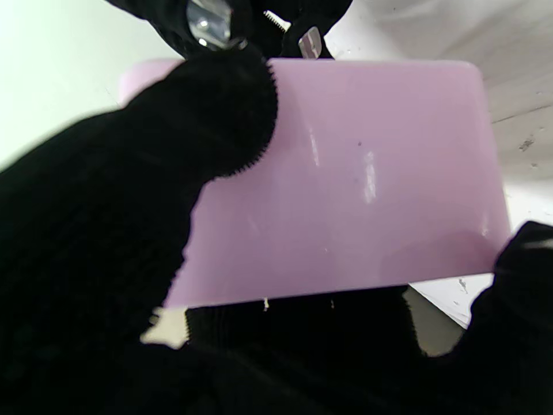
Question: From the spot at pixel (518, 103), how far is the spot at pixel (435, 176) in centimeters? Just the number.
Answer: 10.6

Question: The spot at pixel (518, 103) is it farther from camera than the spot at pixel (458, 253)? (Y/N)
Answer: Y

Question: Of the two, the spot at pixel (43, 30) and the spot at pixel (435, 176), which one is farther back?
Answer: spot at pixel (43, 30)

Question: How far is the spot at pixel (464, 267) from where the picture was taken in centimeters? Just the number.
Answer: 9.2

Question: What's the z-distance of the spot at pixel (252, 227) from the camera in centimeters? Just the number.
Answer: 9.4

Question: Distance between the spot at pixel (382, 212) and the spot at pixel (43, 30) please
Measure in centimeters. Just the number.
Answer: 65.2

